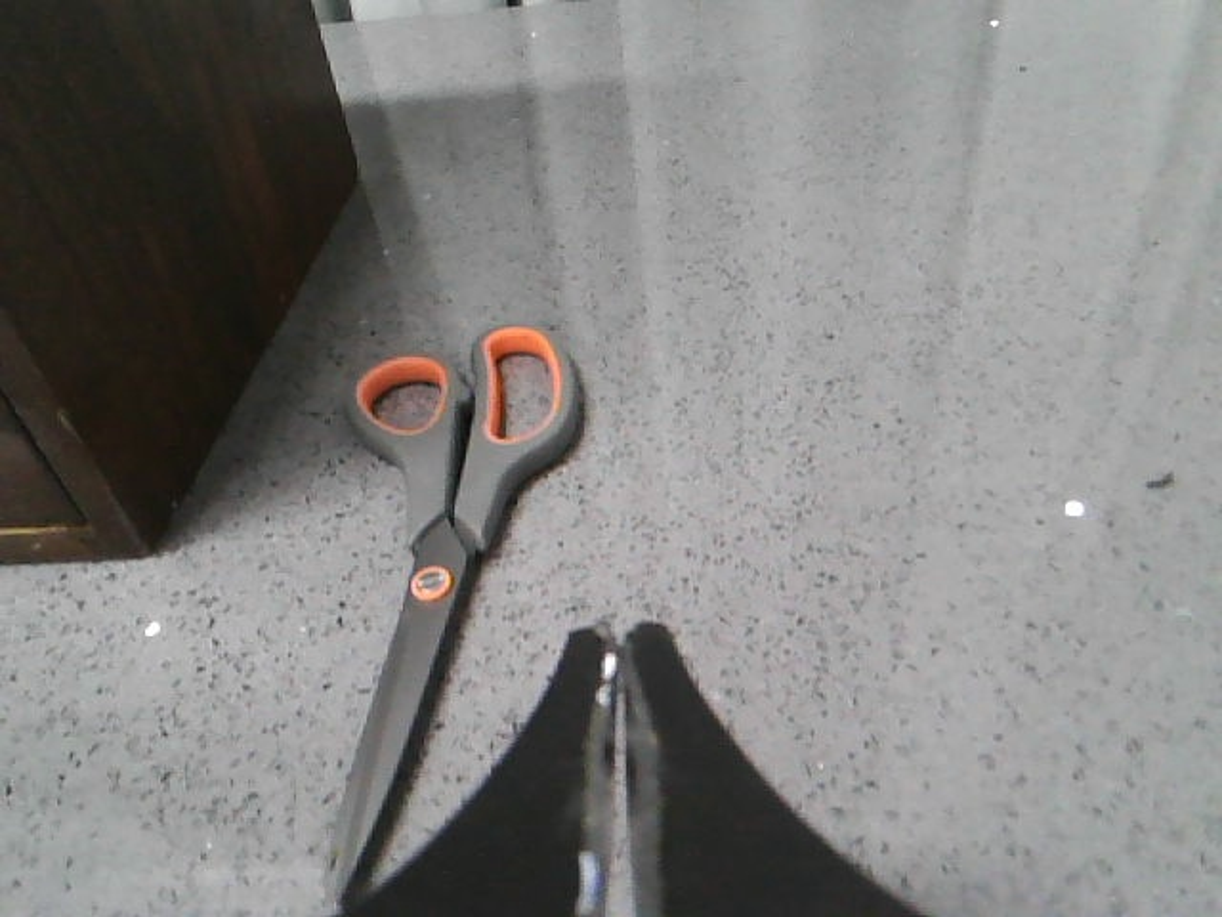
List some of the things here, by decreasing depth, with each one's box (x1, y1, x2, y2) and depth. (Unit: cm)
- dark brown wooden box: [0, 0, 355, 560], 29.1 cm
- gray orange scissors: [330, 327, 580, 900], 28.9 cm

